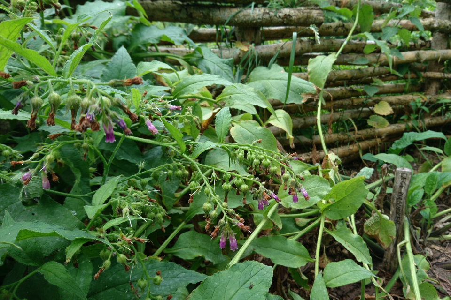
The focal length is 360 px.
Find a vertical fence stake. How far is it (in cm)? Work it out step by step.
Location: (397, 215)
Endpoints: (390, 272), (404, 168)
Size in the image = √((404 - 390)² + (272 - 168)²) = 105 px
Actual size ≈ 25.0 cm
Distance = focal length × actual size / size in the image = 360 × 25.0 / 105 = 85.7 cm
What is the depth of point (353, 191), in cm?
73.9
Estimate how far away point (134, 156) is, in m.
0.757
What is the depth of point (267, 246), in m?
0.725
